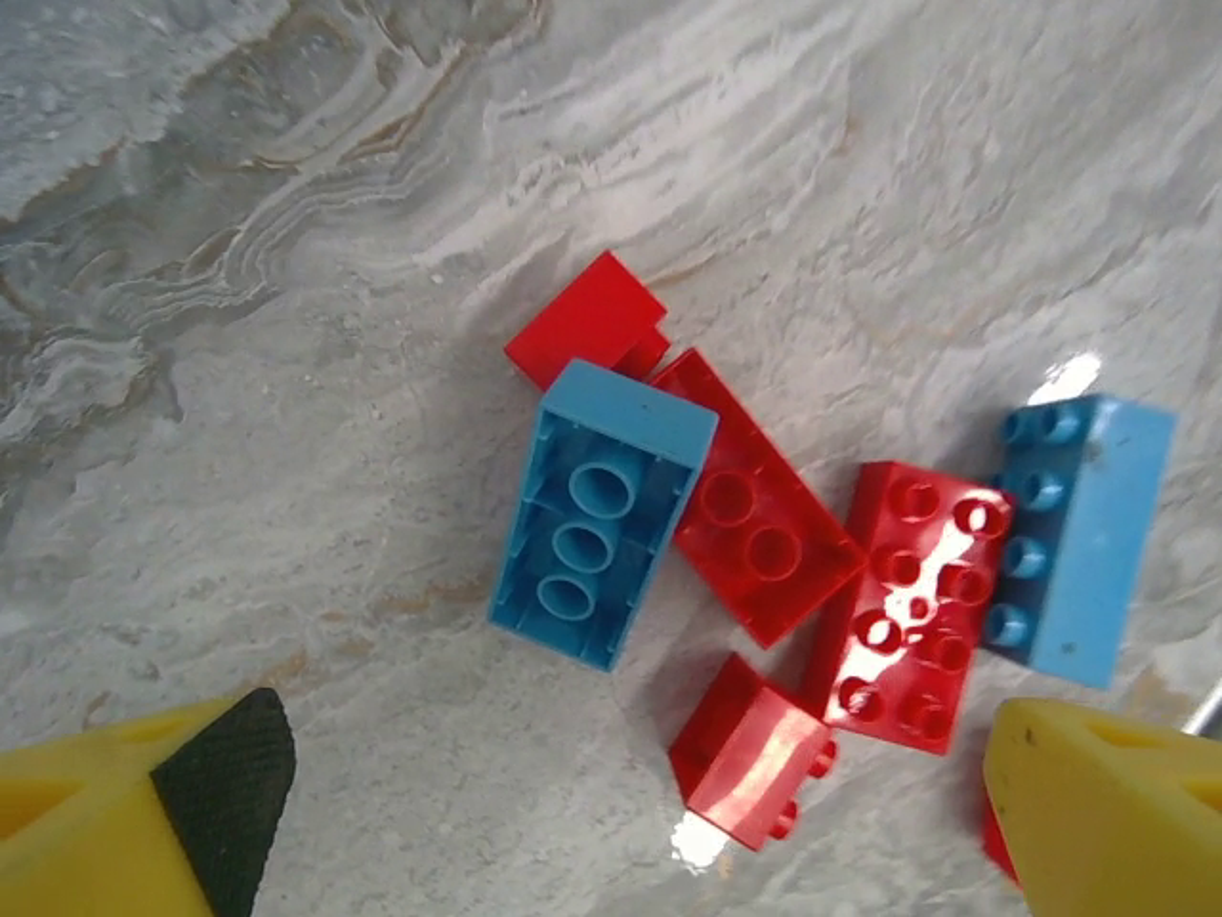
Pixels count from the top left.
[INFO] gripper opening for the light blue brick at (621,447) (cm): 3
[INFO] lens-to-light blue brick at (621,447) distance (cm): 14
